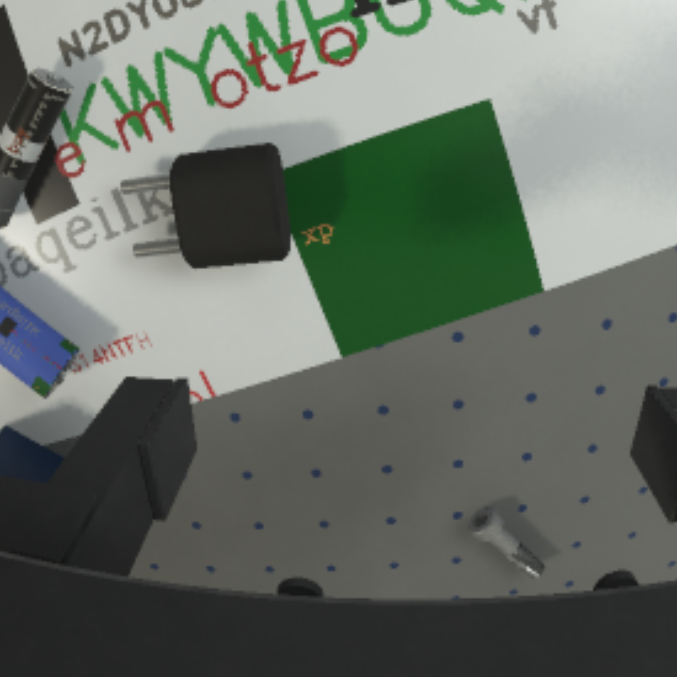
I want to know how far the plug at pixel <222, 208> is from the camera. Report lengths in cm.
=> Somewhere near 15.5 cm.
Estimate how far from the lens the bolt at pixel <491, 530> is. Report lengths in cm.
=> Maybe 21.1 cm.
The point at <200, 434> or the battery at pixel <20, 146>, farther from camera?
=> I'd go with the point at <200, 434>.
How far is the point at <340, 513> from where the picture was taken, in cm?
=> Around 22.4 cm.
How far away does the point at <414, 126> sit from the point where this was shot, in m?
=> Its depth is about 0.163 m.
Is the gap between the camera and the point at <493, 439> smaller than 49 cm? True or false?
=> true
